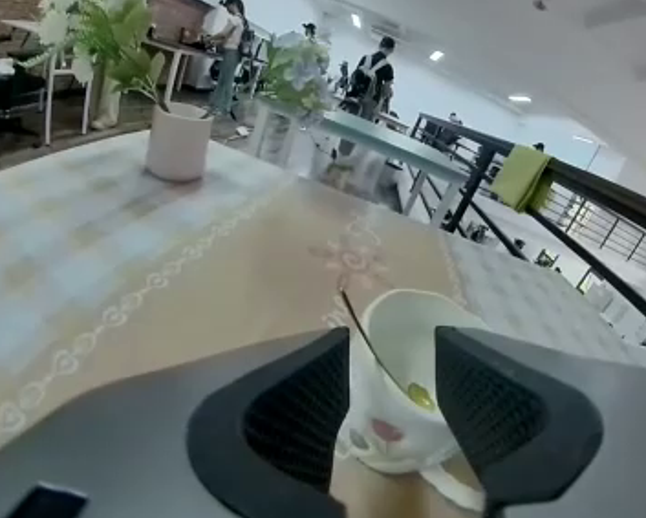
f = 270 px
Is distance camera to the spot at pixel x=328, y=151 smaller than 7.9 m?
yes

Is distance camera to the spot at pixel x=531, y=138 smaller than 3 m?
no

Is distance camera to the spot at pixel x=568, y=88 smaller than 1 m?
no

